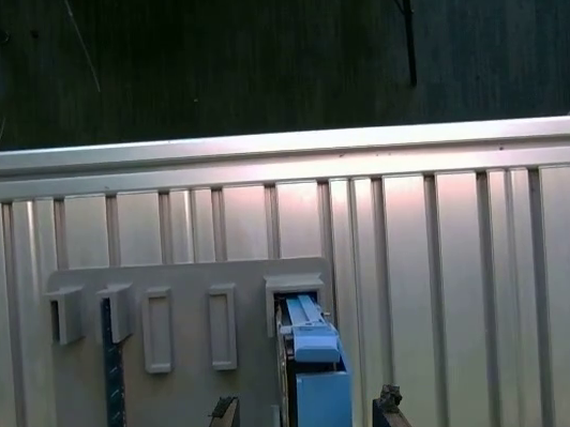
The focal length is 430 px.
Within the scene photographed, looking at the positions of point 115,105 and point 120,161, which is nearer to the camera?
point 120,161

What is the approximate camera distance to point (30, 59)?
1.136 m

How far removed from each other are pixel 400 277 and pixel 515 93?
3.496 feet

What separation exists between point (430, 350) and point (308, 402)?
0.191m

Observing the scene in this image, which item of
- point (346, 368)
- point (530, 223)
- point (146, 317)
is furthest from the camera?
point (530, 223)

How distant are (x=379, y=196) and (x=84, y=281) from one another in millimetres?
228

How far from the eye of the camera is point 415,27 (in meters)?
1.167

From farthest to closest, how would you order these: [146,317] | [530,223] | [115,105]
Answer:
1. [115,105]
2. [530,223]
3. [146,317]

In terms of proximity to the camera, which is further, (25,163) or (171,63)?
(171,63)

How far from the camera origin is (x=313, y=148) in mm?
319

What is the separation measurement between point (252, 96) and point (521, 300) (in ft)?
3.077

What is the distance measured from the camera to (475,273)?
1.043ft

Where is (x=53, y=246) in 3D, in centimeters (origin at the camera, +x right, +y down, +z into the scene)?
(-17.3, 2.5, 31.1)

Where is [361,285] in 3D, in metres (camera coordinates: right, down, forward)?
(0.057, 0.054, 0.316)

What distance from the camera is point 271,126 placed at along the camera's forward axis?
1.129 meters

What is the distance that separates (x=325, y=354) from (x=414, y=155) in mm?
211

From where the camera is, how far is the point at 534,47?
3.848ft

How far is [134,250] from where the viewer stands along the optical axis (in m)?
0.313

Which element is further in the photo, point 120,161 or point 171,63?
point 171,63

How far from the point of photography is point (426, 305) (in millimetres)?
316

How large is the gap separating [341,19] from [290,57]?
0.170 m

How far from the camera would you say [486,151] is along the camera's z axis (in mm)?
322

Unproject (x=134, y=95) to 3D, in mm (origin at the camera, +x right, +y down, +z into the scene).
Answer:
(-400, -312, 1132)
